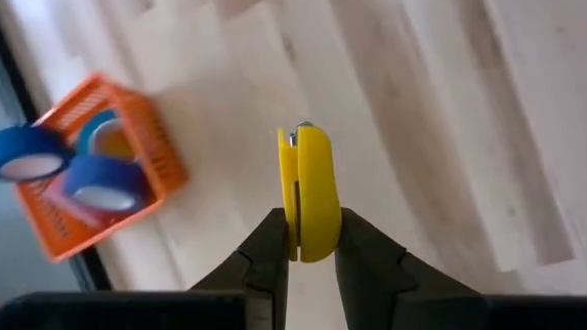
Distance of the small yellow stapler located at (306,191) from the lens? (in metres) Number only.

0.090

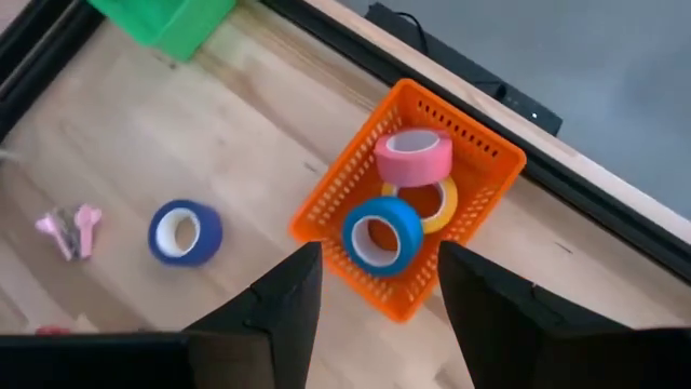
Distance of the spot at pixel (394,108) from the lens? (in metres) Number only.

0.287

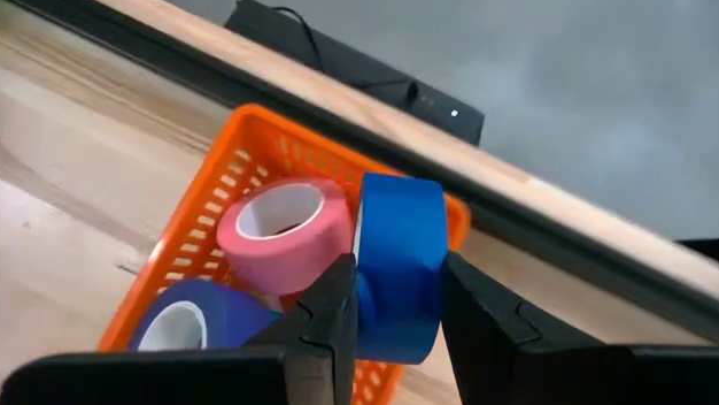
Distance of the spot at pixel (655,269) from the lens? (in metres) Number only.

0.194

